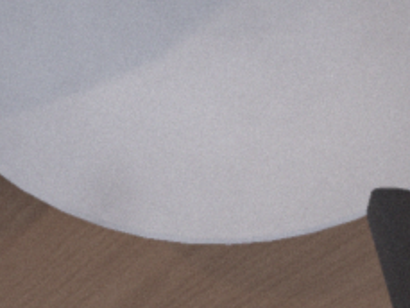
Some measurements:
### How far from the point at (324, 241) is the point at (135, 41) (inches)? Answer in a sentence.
The straight-line distance between the point at (135, 41) and the point at (324, 241) is 5.9 in.

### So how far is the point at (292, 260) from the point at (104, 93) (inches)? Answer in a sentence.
Going straight from the point at (292, 260) to the point at (104, 93) covers 5.9 in.

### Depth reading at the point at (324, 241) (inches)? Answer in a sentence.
The z-distance from the camera to the point at (324, 241) is 11.2 in.

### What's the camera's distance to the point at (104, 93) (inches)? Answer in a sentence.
Measured from the camera, the point at (104, 93) is 7.6 in away.

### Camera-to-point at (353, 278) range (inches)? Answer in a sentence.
The camera is separated from the point at (353, 278) by 12.2 in.

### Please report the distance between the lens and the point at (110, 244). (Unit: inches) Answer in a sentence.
Along the camera's viewing axis, the point at (110, 244) is 11.0 in out.

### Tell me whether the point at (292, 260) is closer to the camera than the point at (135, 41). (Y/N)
N.

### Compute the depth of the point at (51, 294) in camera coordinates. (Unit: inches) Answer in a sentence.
From the lens, the point at (51, 294) is about 12.1 in away.

